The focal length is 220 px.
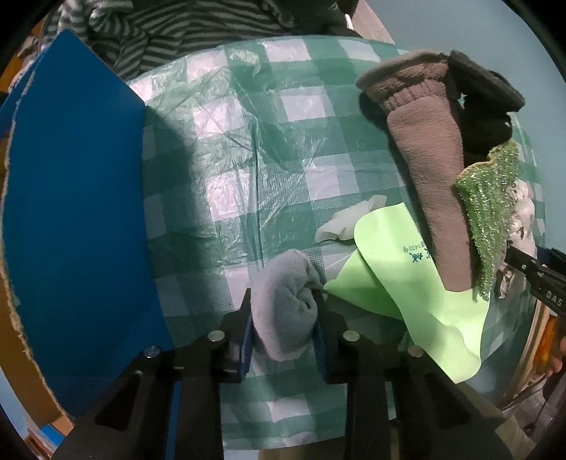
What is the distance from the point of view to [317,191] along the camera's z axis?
0.457ft

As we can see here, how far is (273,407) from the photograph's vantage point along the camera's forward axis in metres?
0.144

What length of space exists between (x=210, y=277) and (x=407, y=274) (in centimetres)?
12.9

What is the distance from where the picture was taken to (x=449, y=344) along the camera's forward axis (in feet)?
0.322

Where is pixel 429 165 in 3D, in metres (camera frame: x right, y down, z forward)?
(0.087, -0.043, 0.101)

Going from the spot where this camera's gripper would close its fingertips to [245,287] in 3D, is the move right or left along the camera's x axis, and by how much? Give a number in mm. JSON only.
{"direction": "left", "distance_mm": 24}

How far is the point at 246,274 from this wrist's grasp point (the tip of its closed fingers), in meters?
0.027

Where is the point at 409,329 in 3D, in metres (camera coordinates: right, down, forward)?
(0.075, 0.053, 0.103)

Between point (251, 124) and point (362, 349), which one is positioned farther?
point (251, 124)

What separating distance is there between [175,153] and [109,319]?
117 millimetres

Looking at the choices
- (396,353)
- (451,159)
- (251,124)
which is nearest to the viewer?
(396,353)

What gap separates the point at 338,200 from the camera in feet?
0.460

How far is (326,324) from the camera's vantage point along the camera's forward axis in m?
0.088

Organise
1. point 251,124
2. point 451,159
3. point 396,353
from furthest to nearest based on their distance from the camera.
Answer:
point 251,124, point 451,159, point 396,353

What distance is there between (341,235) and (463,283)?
10.5 centimetres

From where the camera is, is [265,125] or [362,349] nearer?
[362,349]

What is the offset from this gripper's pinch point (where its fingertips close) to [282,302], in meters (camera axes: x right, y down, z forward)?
(0.000, -0.008, -0.043)

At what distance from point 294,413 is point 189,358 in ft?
0.478

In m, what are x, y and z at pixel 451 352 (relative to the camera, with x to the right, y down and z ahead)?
(0.113, 0.076, 0.096)

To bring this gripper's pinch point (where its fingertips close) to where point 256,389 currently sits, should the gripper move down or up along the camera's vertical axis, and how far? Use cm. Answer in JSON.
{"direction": "down", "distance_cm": 8.6}

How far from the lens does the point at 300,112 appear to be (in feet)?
0.447

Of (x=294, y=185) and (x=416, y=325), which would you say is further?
(x=294, y=185)

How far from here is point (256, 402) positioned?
14.3 centimetres

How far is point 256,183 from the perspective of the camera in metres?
0.137

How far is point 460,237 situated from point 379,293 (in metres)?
0.068

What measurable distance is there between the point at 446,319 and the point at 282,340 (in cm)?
12.7

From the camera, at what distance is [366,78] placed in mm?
101
